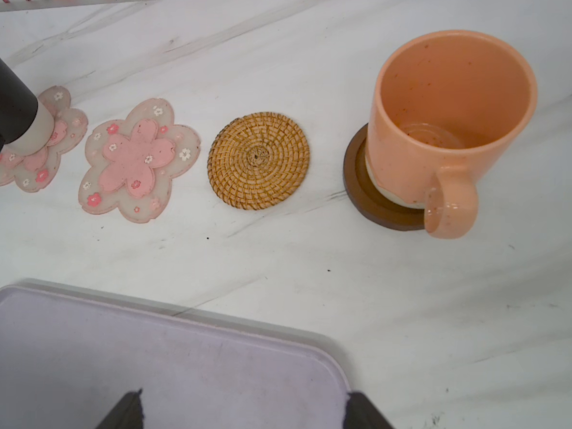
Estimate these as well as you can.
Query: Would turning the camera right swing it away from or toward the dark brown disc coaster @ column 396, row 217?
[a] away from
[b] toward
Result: b
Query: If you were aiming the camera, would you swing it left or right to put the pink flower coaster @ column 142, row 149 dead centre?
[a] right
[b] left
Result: b
